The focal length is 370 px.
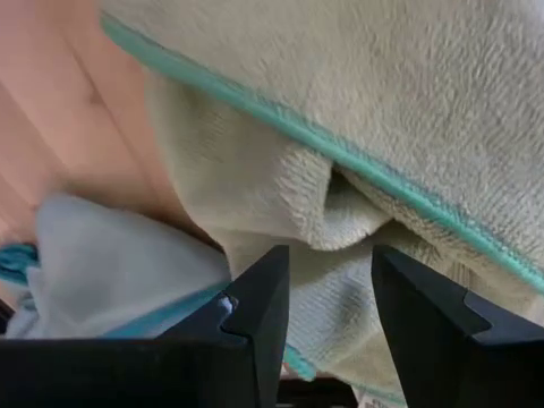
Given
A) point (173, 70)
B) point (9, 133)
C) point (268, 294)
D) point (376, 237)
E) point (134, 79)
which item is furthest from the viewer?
point (9, 133)

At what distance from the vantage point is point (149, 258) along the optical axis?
8.27 inches

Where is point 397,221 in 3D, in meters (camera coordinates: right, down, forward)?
(0.042, 0.006, 0.119)

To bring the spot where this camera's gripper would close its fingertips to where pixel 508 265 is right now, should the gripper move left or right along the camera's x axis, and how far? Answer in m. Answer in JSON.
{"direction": "right", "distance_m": 0.049}

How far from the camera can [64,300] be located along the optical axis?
0.791ft

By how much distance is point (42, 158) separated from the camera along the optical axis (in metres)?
0.22

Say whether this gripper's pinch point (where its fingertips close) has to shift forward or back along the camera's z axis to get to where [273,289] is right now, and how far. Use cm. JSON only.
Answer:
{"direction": "back", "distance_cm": 3.2}

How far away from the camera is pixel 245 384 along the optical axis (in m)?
0.05

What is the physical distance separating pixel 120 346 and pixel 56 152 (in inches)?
8.29

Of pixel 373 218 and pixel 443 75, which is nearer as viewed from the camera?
pixel 443 75

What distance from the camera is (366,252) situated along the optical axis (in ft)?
0.40

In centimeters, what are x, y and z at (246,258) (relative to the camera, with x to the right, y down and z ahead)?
(-1.0, 2.2, 14.7)

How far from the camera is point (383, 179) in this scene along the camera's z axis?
100 mm

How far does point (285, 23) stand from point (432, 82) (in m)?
0.04

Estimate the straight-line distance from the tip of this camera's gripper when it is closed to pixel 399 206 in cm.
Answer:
2.4

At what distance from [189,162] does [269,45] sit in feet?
0.17

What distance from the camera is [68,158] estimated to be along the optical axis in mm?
214

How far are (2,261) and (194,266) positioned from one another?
15.3 cm

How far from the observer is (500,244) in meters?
0.10

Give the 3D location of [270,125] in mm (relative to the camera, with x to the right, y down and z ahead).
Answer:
(0, -21, 99)

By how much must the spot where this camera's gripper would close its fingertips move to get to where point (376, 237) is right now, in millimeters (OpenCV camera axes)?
(15, -7, 14)

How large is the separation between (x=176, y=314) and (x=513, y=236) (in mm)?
175

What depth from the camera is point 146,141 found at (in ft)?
0.65

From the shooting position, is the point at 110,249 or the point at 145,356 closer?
the point at 145,356

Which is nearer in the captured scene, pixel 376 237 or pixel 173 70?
pixel 173 70

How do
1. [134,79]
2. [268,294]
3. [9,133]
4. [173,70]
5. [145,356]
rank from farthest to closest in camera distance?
1. [9,133]
2. [134,79]
3. [173,70]
4. [268,294]
5. [145,356]

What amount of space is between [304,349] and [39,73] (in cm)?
17.5
